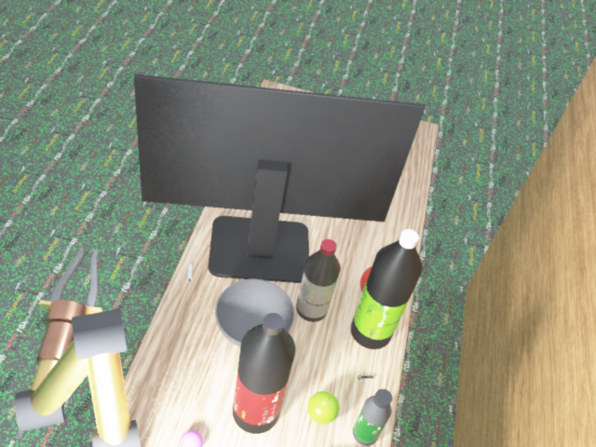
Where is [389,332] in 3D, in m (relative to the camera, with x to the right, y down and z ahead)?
(0.182, 0.217, 1.314)

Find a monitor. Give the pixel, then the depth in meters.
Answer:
(268,163), 1.262 meters

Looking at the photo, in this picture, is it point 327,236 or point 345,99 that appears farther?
point 327,236

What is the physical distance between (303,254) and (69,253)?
106.6 cm

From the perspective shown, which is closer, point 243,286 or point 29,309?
point 243,286

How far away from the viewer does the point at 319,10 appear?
11.125ft

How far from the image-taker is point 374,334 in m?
1.310

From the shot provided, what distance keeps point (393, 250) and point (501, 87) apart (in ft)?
7.424

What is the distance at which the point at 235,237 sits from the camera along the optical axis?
1.480 m

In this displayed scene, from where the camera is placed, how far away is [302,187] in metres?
1.324

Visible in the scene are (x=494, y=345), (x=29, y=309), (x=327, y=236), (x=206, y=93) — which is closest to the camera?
(x=206, y=93)

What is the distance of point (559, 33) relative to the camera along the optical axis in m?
3.565

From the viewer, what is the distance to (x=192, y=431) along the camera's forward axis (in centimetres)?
115.4

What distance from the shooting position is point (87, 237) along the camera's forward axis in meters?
2.264

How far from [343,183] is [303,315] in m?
0.284

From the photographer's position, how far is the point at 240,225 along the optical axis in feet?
4.938

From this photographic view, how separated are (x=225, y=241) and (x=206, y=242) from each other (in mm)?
44

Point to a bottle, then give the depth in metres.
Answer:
(372, 417), 1.137 metres

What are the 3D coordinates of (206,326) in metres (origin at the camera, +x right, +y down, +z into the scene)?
(-0.184, 0.207, 1.335)
